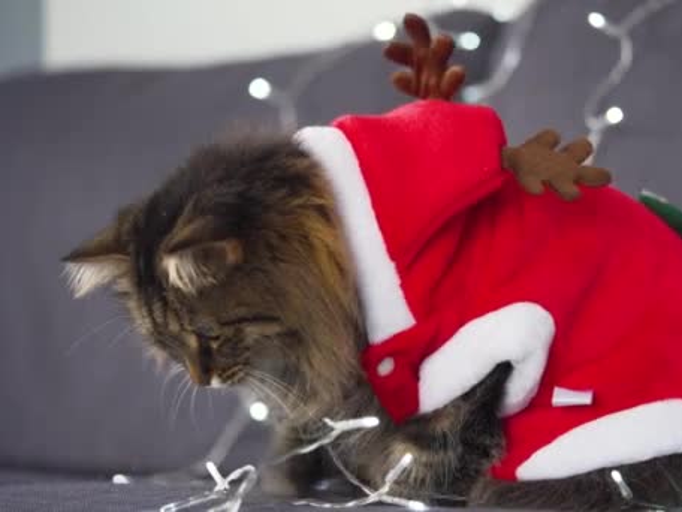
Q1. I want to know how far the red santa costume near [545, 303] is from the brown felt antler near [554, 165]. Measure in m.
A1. Around 0.079 m.

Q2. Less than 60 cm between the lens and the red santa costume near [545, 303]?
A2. no

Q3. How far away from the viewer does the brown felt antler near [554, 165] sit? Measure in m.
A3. Depth: 0.971 m.

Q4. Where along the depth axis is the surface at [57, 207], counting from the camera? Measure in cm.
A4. 139.3 cm, roughly.

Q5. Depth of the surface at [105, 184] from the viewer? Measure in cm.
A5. Depth: 137.6 cm.

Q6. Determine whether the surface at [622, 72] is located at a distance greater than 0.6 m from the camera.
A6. yes

